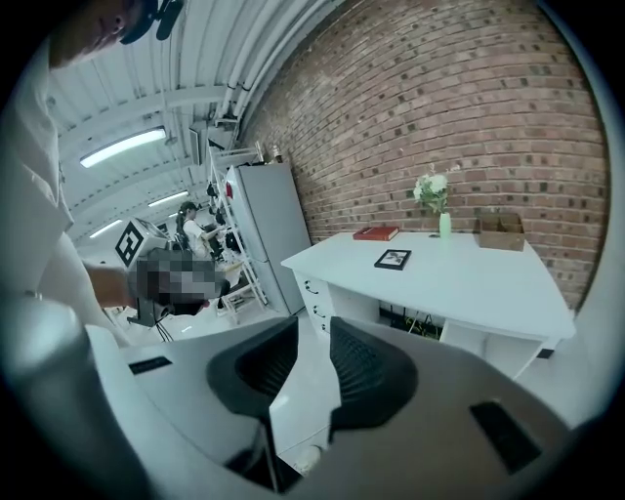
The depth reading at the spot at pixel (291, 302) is 146 cm.
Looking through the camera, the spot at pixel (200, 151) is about 202 cm away.
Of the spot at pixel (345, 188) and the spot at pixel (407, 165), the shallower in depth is the spot at pixel (407, 165).
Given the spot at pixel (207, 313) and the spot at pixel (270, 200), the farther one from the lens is the spot at pixel (207, 313).
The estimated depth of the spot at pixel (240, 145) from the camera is 217 cm.
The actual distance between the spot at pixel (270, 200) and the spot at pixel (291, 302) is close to 101 cm.
